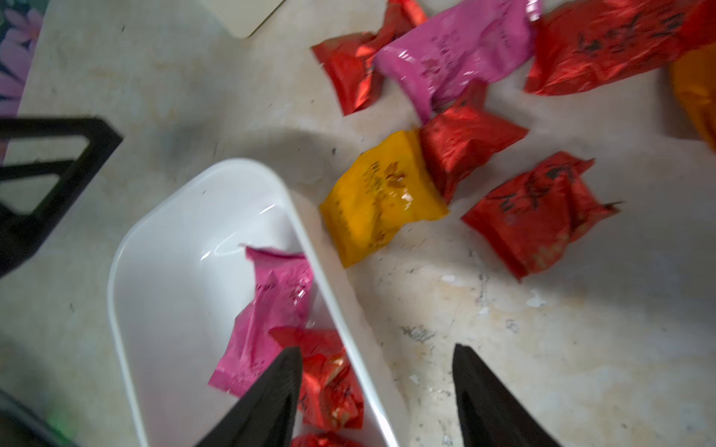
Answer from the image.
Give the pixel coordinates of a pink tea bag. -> (271, 306)
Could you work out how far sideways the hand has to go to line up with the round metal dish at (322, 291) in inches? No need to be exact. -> can't see any round metal dish
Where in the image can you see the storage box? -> (163, 270)
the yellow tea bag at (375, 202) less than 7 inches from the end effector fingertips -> yes
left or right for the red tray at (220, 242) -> red tray not visible
